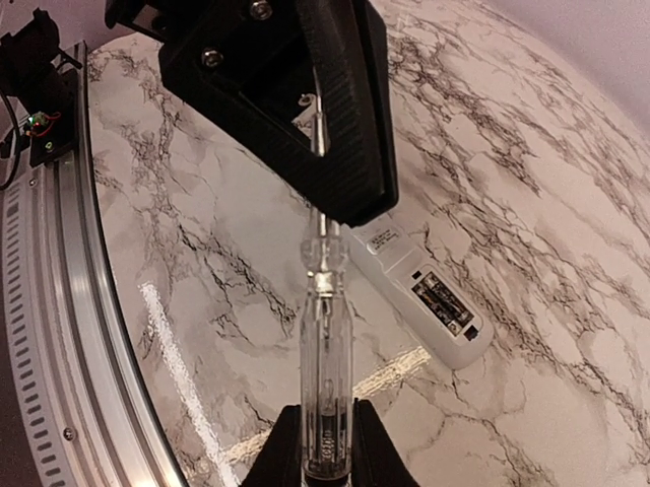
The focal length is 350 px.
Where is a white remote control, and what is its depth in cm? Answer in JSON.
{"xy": [448, 325], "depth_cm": 22.1}
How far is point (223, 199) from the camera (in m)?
0.291
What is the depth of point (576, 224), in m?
0.282
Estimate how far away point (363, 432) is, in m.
0.074
